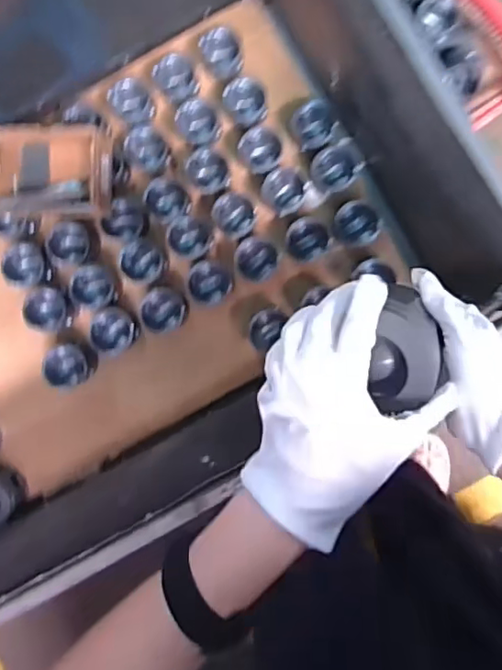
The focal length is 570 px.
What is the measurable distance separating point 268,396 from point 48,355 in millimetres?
812

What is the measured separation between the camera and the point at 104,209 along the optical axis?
1.014 m

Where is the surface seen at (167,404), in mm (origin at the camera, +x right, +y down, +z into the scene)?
(-169, 125, 1188)

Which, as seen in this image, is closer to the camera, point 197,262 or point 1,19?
point 1,19

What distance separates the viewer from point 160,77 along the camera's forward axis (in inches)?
41.74

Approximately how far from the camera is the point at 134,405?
1172mm

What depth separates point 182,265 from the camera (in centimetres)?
110.7

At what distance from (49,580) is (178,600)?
40.6cm

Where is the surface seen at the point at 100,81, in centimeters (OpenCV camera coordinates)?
(-31.9, -53.9, 111.5)

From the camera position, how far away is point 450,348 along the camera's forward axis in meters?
0.409

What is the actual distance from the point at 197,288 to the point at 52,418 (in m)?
0.370

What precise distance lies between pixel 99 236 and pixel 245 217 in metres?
0.294

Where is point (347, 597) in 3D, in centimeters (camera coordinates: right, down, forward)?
(8.9, 23.3, 58.0)

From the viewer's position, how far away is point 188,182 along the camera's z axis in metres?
1.129

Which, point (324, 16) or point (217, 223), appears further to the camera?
point (217, 223)

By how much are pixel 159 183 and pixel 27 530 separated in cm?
66.1

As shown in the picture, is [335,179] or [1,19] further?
[335,179]

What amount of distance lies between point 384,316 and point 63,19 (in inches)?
38.84

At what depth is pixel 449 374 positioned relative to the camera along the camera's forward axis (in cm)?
40.9

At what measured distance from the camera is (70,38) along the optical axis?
1057 mm

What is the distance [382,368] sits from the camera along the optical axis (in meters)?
0.417
